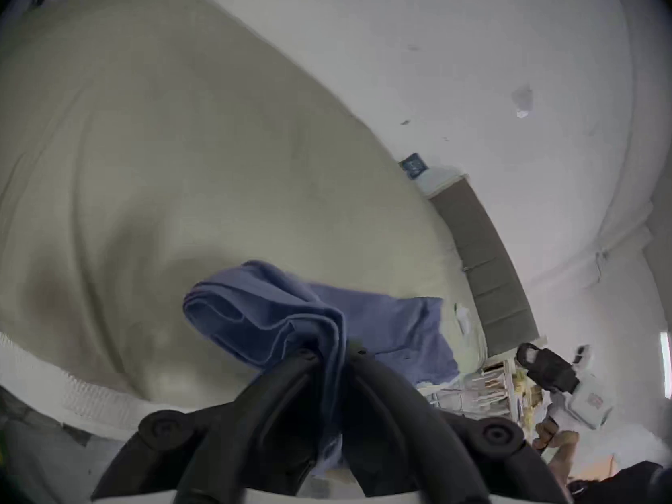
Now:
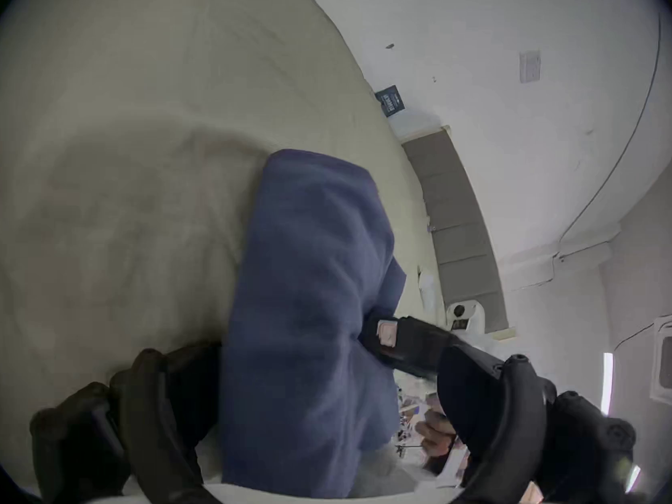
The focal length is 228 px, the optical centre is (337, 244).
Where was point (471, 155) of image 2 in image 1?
[492, 190]
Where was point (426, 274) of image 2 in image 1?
[460, 307]
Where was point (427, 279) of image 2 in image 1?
[462, 311]
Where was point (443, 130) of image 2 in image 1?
[463, 178]
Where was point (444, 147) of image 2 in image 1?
[465, 193]
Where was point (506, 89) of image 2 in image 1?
[507, 125]
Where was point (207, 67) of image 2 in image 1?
[342, 251]
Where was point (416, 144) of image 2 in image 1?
[443, 196]
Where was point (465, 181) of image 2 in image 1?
[487, 222]
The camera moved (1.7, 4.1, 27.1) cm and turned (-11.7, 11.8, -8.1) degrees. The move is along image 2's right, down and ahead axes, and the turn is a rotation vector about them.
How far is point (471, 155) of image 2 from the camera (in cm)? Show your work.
Same point in image 1: (492, 190)
Lens distortion: too large to triangulate
Depth ≈ 144.8 cm
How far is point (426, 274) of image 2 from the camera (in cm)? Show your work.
Same point in image 1: (460, 307)
Lens distortion: too large to triangulate
Depth ≈ 67.1 cm
